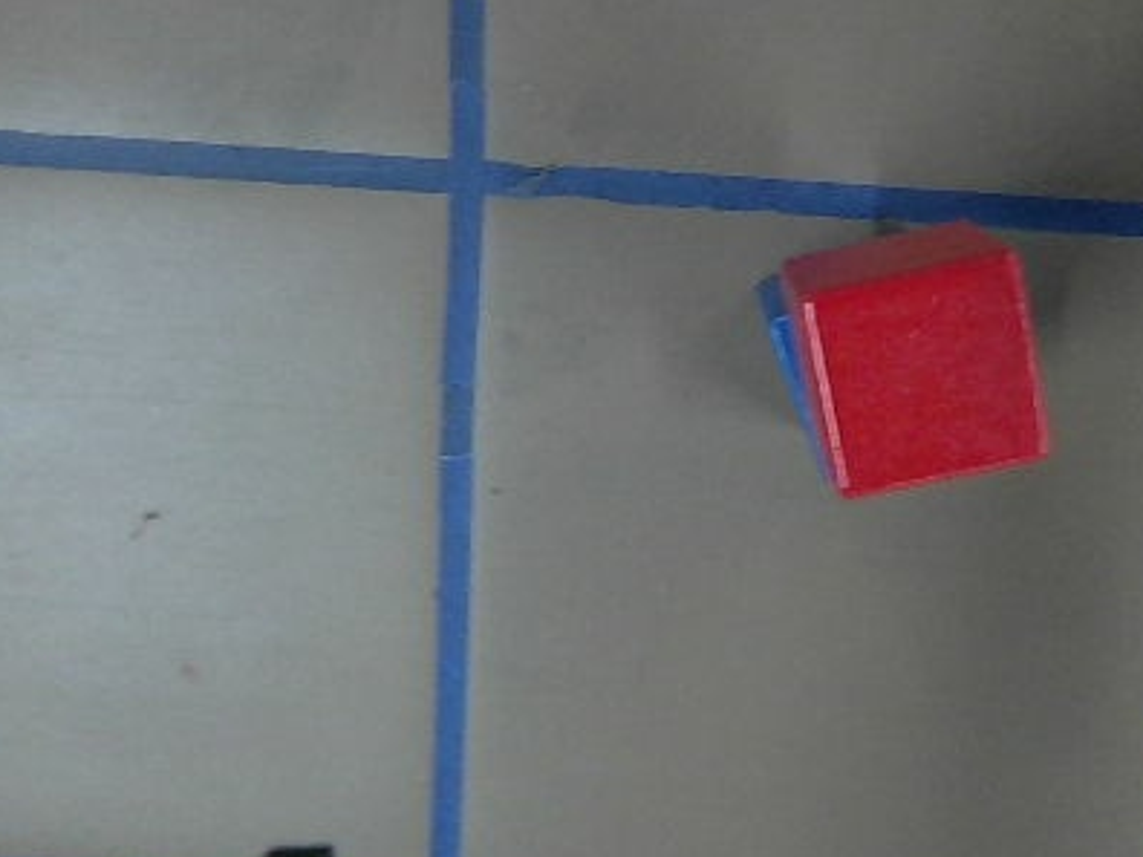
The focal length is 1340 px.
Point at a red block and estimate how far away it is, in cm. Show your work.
Location: (910, 324)
Endpoints: (806, 379), (1030, 335)
Apparent size = sqrt((1030 - 806)**2 + (379 - 335)**2) = 228 px
Physical size ~ 5.1 cm
Depth = focal length * physical size / apparent size = 1340 * 5.1 / 228 = 30.0 cm
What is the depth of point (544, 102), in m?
0.38
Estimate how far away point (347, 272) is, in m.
0.39
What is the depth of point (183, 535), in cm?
41.1
